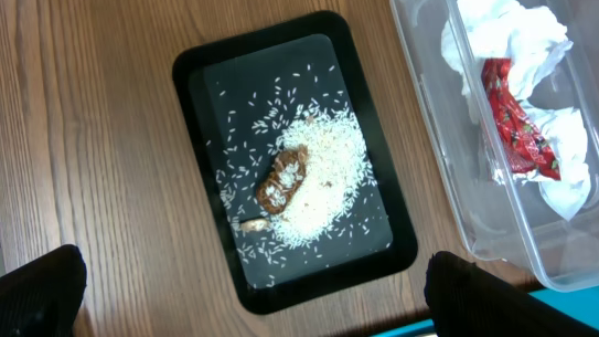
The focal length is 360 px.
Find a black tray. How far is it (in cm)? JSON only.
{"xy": [301, 50], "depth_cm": 39.9}
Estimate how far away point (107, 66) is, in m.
0.40
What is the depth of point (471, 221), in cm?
39.0
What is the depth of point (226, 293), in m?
0.39
